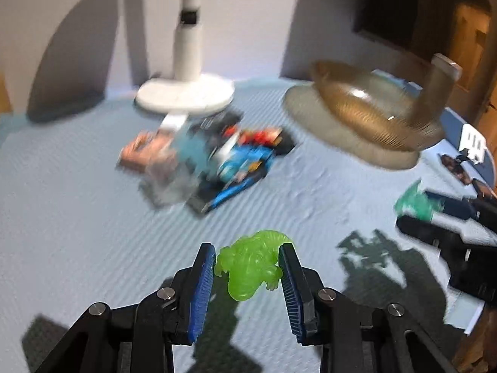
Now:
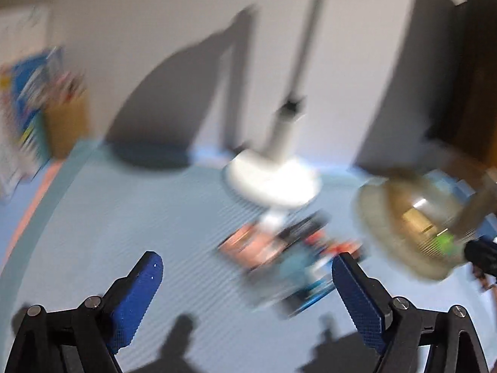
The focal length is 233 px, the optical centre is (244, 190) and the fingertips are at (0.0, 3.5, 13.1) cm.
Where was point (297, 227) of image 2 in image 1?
[205, 123]
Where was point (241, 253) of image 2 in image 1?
[141, 155]
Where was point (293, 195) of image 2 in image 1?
[204, 101]
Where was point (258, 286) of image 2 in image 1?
[159, 184]
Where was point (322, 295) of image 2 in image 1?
[241, 187]
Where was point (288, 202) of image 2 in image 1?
[197, 106]
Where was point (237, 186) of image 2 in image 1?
[144, 105]
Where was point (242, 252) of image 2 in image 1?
[141, 155]
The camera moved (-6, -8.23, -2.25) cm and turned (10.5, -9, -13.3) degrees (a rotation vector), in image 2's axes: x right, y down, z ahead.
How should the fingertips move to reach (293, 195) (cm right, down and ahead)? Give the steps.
Match in image 1: (204, 101)
Lens distortion: too large to triangulate
Estimated depth ~ 36.7 cm
Right of the camera = (x - centre x) * depth / focal length = (293 - 244) * 36.7 / 233 = 7.7 cm
Down from the camera = (y - centre y) * depth / focal length = (195 - 190) * 36.7 / 233 = 0.8 cm
Offset = (right, down, depth) - fingertips = (7.7, 0.8, 36.7) - (0.0, 3.5, 13.1) = (7.7, -2.7, 23.6) cm
Is that point where the fingertips would close? no
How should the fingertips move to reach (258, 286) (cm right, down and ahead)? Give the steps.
Match in image 1: (159, 184)
Lens distortion: too large to triangulate
Estimated depth ~ 23.3 cm
Right of the camera ~ 1.4 cm
Down from the camera ~ 10.2 cm
Offset = (right, down, depth) - fingertips = (1.4, 10.2, 23.3) - (0.0, 3.5, 13.1) = (1.4, 6.7, 10.2) cm
Is that point where the fingertips would close? no
